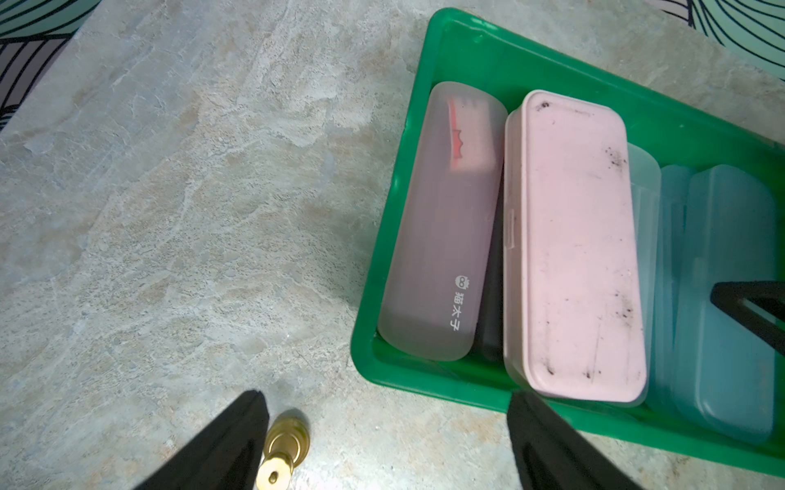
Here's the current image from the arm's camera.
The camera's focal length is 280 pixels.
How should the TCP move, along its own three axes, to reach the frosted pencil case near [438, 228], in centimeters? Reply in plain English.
The hand-frame displacement from the fingertips to the frosted pencil case near [438, 228] is 3.8 centimeters to the right, 0.5 centimeters up and 13.1 centimeters forward.
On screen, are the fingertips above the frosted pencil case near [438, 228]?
No.
